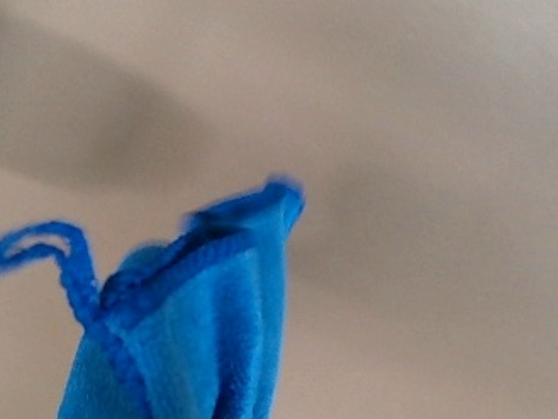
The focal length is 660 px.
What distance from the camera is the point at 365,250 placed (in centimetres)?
52.3

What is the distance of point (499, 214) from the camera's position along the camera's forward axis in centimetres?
52.1

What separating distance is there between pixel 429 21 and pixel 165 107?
0.611 ft

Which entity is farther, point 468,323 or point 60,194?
point 468,323

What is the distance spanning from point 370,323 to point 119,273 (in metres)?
0.399

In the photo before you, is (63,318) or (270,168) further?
(63,318)

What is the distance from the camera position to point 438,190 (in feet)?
1.663

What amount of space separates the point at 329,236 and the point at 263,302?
29.7cm

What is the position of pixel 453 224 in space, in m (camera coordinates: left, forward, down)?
(-0.136, 0.521, 0.013)

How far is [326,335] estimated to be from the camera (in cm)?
55.6

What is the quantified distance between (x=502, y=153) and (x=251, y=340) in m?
0.360

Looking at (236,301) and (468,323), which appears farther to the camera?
(468,323)

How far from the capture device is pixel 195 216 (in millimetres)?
226

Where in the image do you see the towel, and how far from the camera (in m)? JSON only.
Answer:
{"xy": [180, 387], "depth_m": 0.161}

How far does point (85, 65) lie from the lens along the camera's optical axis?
0.442 metres

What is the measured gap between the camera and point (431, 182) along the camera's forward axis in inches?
19.82

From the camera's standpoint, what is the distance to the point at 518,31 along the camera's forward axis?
0.460 metres

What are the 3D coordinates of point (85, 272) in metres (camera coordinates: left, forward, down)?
(0.049, 0.164, 0.016)
